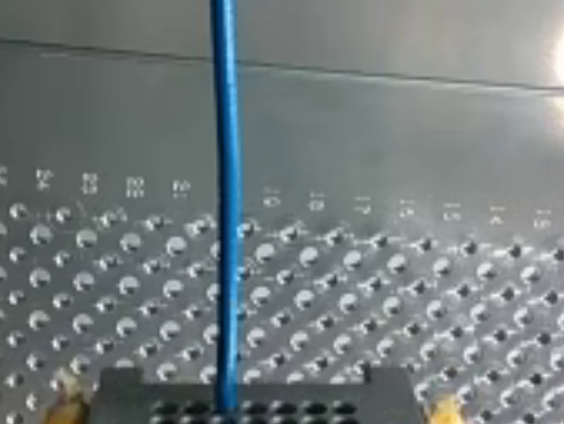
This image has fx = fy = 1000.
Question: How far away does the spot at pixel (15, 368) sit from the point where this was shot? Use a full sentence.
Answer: Along the camera's viewing axis, the spot at pixel (15, 368) is 453 mm out.

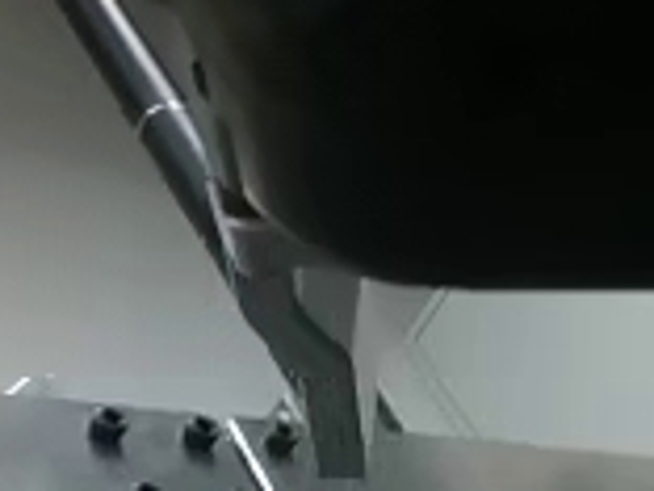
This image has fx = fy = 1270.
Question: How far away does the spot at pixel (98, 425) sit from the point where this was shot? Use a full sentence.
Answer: Along the camera's viewing axis, the spot at pixel (98, 425) is 356 mm out.

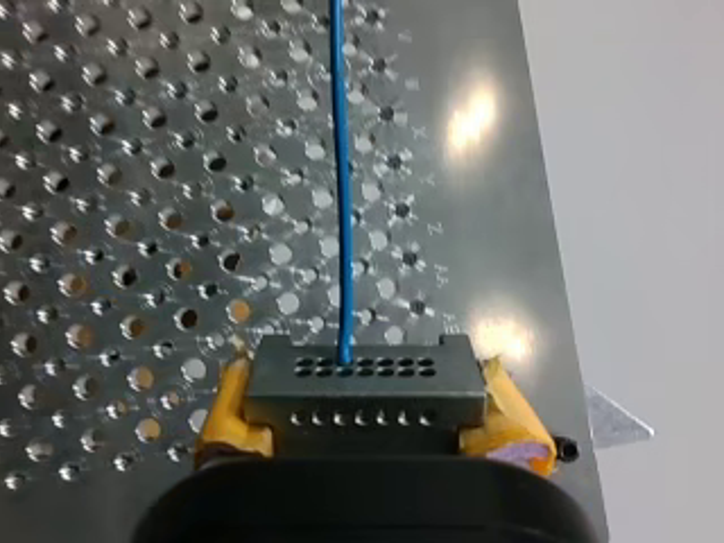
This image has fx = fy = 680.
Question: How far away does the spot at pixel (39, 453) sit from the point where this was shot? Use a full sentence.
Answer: Along the camera's viewing axis, the spot at pixel (39, 453) is 253 mm out.

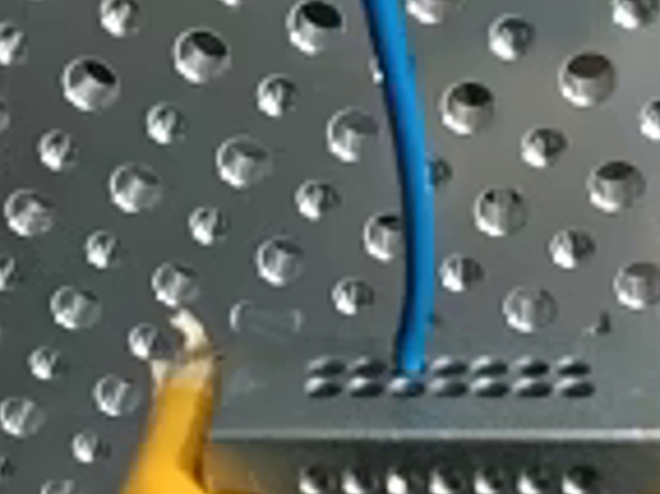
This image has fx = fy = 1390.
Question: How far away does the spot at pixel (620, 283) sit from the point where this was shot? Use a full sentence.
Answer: Along the camera's viewing axis, the spot at pixel (620, 283) is 242 mm out.

